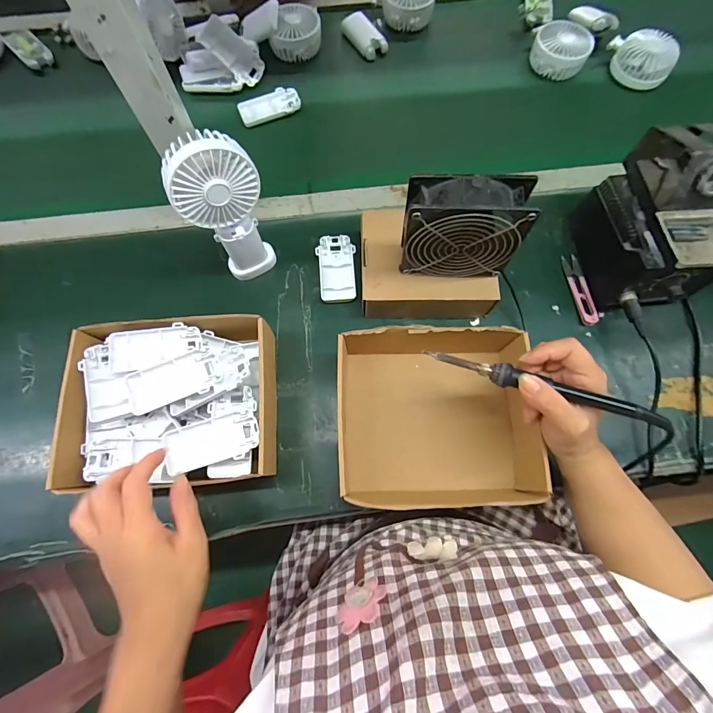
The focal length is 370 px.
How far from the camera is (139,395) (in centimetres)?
38.3

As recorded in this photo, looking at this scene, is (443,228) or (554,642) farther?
(443,228)

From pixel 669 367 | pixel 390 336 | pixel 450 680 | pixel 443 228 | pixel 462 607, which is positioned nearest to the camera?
pixel 450 680

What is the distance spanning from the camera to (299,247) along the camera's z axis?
0.52m

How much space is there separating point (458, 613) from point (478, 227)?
0.32 metres

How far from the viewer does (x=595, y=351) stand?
0.48m

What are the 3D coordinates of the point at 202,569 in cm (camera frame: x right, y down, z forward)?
(-12.4, 17.2, 30.0)

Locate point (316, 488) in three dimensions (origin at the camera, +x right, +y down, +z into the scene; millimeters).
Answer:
(-45, 151, 427)

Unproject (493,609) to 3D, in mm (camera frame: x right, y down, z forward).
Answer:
(91, 169, 248)

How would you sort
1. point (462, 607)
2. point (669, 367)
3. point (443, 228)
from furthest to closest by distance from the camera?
1. point (669, 367)
2. point (443, 228)
3. point (462, 607)

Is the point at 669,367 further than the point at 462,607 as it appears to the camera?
Yes

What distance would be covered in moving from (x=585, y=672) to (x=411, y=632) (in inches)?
3.76

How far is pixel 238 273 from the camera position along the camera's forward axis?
0.49 m

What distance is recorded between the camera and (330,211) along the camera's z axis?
0.53 m

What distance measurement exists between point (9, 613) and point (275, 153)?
143.7 centimetres

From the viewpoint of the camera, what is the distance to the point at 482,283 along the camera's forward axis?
448mm

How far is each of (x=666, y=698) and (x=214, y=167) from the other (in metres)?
0.47

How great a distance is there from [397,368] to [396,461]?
0.372ft

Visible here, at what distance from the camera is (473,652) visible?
0.23 metres

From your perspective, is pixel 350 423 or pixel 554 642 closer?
pixel 554 642

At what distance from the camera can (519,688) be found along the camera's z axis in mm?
202

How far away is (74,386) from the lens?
1.289ft

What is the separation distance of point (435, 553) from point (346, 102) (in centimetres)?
63.4
